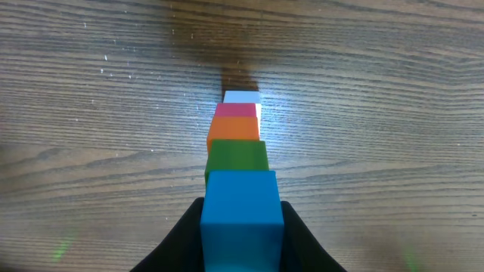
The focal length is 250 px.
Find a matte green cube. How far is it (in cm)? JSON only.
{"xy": [236, 154], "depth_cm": 10.9}
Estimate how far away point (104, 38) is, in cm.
17.1
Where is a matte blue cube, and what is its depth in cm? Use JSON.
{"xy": [243, 221], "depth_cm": 7.4}
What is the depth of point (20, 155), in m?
0.220
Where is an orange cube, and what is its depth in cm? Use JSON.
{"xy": [229, 128], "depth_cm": 12.8}
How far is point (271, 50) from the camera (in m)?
0.173
